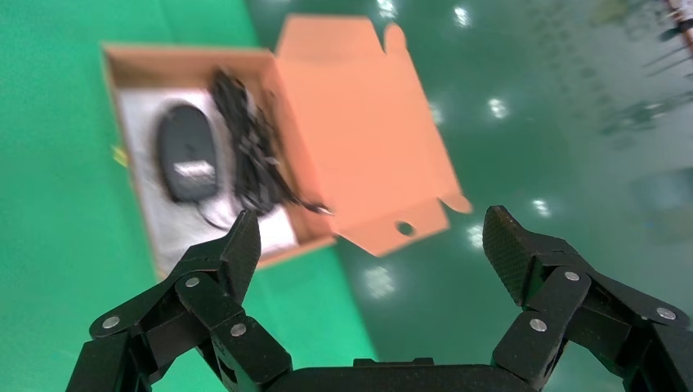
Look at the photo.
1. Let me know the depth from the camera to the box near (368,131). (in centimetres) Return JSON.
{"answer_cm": 43.6}
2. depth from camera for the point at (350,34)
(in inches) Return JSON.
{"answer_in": 18.1}
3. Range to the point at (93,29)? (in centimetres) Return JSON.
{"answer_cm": 37.4}
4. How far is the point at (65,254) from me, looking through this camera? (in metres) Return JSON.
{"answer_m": 0.307}
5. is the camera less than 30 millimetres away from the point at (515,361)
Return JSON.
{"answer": false}
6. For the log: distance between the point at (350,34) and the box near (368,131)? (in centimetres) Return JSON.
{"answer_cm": 13.3}
